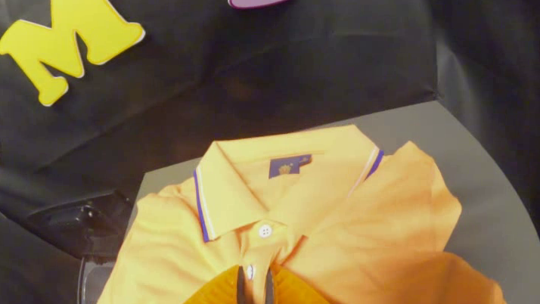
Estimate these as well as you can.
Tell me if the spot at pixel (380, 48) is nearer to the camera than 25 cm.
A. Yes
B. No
B. No
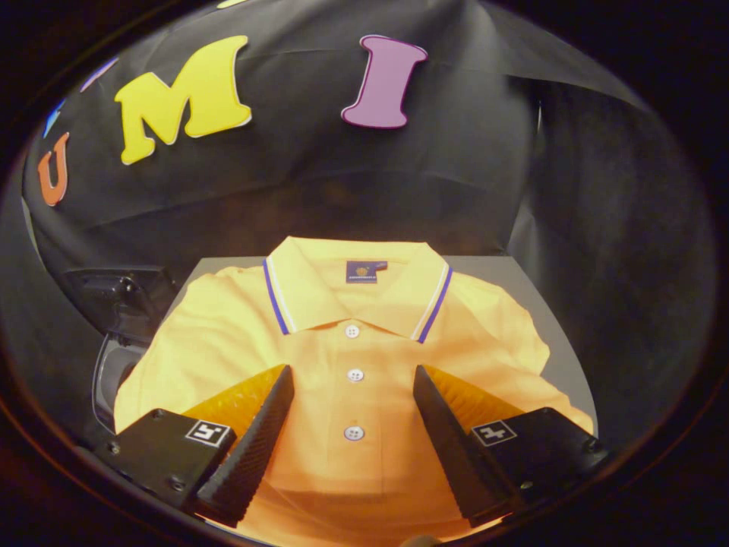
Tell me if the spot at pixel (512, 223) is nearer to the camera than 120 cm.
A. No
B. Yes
B. Yes
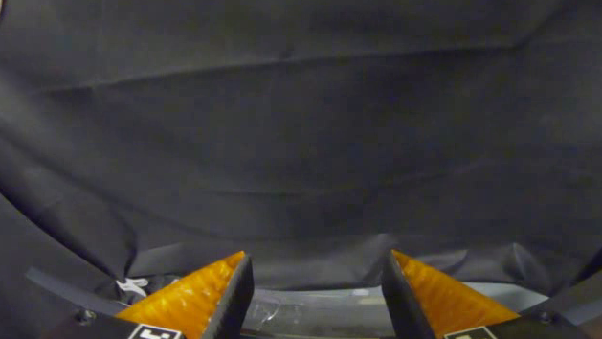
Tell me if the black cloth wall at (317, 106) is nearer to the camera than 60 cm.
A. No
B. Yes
B. Yes
